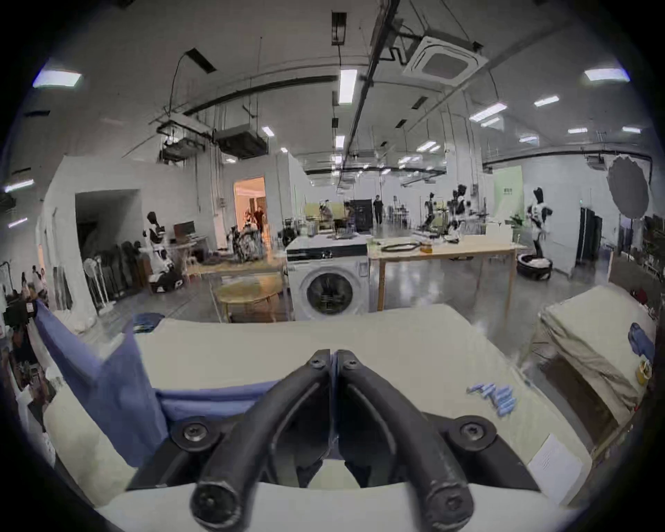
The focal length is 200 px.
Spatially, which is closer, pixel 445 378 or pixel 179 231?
pixel 445 378

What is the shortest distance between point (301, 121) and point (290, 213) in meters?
4.503

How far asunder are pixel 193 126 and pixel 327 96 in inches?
182.15

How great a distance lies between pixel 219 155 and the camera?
5.154m

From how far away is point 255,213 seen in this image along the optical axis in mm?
6021

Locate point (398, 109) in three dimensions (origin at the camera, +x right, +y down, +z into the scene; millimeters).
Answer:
(2657, -6263, 5980)

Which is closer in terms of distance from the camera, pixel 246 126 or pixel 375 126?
pixel 246 126

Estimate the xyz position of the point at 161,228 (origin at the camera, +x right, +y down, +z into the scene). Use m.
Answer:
(-3.261, -0.714, 2.776)

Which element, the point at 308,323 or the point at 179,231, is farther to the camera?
the point at 179,231

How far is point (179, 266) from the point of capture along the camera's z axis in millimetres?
3369

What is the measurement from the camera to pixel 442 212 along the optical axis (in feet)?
18.496

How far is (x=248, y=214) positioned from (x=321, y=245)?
219.53 inches

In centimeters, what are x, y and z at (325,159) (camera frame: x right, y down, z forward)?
(-31.1, -466.5, 781.1)

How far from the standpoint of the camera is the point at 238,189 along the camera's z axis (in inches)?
226.67

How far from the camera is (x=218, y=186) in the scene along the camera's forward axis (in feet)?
17.563

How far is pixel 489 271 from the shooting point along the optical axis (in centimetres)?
283.8

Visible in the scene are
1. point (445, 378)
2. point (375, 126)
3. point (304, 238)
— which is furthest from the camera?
point (375, 126)

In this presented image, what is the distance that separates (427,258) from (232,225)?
6.236 meters

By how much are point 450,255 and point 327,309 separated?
3.495 ft

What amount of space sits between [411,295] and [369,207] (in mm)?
5957

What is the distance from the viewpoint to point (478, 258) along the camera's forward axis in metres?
3.609

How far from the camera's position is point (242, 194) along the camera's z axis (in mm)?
5820

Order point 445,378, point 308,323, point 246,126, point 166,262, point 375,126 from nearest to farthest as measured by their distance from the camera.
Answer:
1. point 445,378
2. point 308,323
3. point 166,262
4. point 246,126
5. point 375,126
